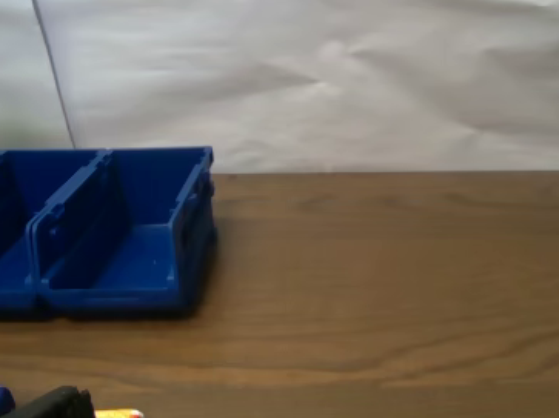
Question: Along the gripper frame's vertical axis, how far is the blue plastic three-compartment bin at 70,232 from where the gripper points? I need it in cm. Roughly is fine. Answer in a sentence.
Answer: You'd move 10 centimetres down.

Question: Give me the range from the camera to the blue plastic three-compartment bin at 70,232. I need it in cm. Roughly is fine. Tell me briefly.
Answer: Roughly 38 centimetres.

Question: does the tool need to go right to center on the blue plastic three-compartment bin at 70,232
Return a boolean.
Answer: False

